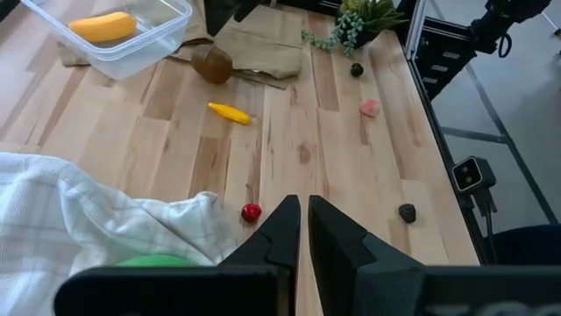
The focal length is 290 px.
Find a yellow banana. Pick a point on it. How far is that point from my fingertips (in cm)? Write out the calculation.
Where the fingertips would meet: pixel (308, 210), depth ≈ 11.0 cm
Yellow banana: pixel (103, 25), depth ≈ 42.6 cm
Forward = object depth − fingertip depth = 42.6 − 11.0 = 31.6 cm
Right of the fingertips ≈ -28.0 cm
Down from the fingertips ≈ -22.3 cm
Total distance = √(forward² + right² + down²) = √(31.6² + (-28.0)² + (-22.3)²) = 47.7 cm
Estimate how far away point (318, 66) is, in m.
0.55
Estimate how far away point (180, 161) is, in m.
0.37
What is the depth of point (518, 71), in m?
2.70
